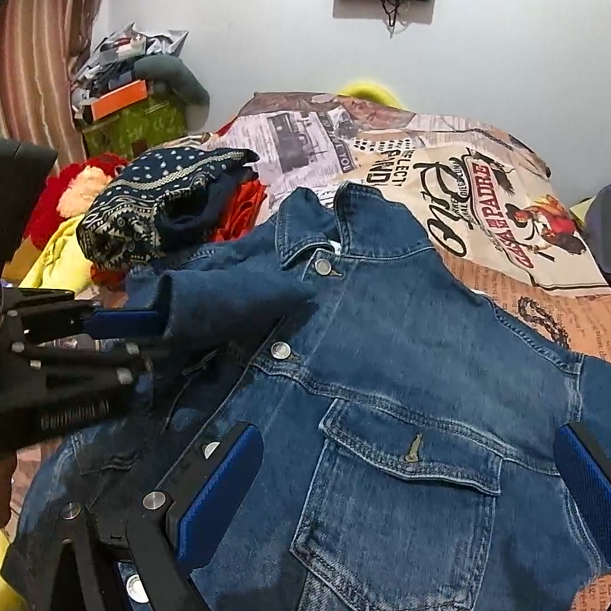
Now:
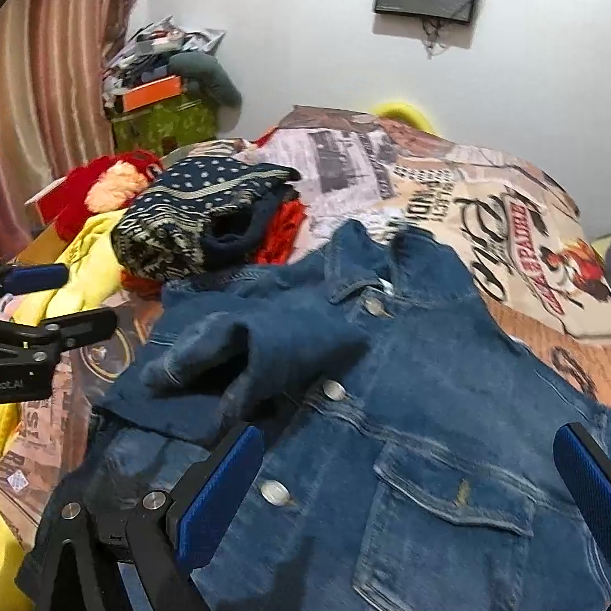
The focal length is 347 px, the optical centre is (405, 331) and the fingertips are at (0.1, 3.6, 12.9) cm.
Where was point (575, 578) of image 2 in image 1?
[554, 543]
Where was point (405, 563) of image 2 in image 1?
[347, 523]
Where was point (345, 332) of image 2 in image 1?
[291, 292]
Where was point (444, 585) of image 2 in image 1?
[393, 548]
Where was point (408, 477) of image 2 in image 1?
[355, 433]
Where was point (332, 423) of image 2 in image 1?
[277, 382]
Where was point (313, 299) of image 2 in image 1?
[264, 266]
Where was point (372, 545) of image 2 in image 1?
[312, 505]
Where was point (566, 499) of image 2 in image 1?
[541, 455]
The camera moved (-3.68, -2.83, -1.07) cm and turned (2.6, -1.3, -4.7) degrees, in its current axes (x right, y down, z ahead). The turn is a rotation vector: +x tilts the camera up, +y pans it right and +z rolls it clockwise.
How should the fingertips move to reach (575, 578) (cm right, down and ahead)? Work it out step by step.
In image 1: (554, 543)
Lens distortion: too large to triangulate
Depth ~ 18.9 cm
Right of the camera ~ 13.0 cm
Down from the camera ~ 18.8 cm
Offset = (right, down, depth) - fingertips = (13.0, 18.8, 18.9) - (0.1, 3.6, 12.9) = (12.9, 15.2, 6.0) cm
Between the fingers? no
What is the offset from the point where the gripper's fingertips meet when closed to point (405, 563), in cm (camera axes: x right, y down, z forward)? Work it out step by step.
In image 1: (347, 523)
Lens distortion: too large to triangulate
Depth ~ 17.5 cm
Right of the camera ~ 0.0 cm
Down from the camera ~ 14.0 cm
Offset = (right, down, depth) - fingertips = (0.0, 14.0, 17.5) - (0.1, 3.6, 12.9) = (-0.1, 10.4, 4.6) cm
Between the fingers? no
